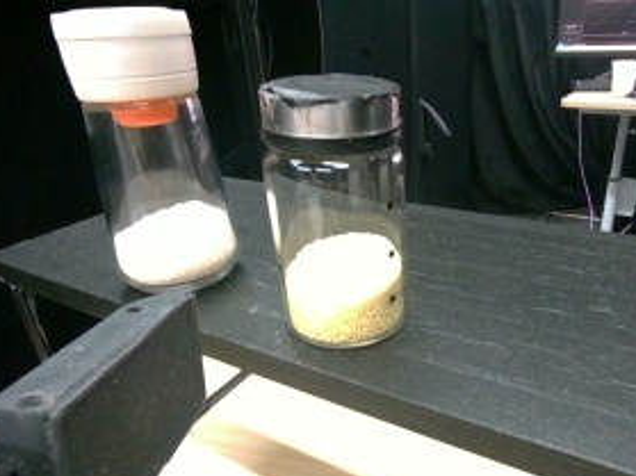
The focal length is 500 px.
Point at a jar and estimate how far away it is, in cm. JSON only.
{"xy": [329, 112], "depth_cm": 17.1}
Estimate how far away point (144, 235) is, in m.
0.245
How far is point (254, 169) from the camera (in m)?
1.634
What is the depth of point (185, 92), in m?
0.235
